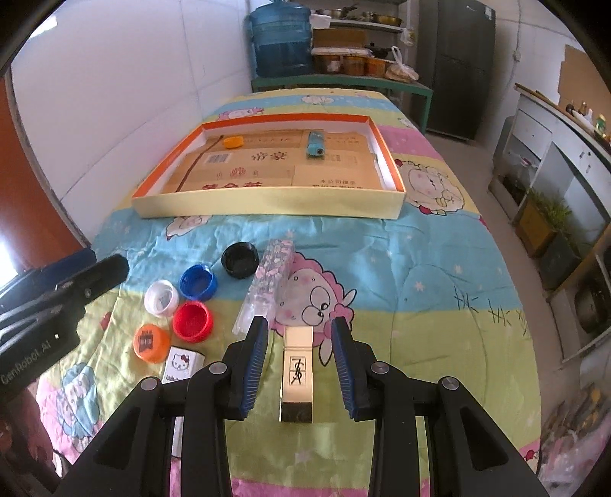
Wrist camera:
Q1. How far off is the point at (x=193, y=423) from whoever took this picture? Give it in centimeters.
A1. 5.0 cm

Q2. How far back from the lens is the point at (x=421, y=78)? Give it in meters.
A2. 1.351 m

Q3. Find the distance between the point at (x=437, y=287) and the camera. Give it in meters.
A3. 0.171 m

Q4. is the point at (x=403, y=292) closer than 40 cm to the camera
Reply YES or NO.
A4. YES

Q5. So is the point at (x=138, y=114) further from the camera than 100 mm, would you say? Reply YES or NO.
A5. YES

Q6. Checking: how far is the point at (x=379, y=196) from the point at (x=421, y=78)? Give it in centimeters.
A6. 211.6 cm

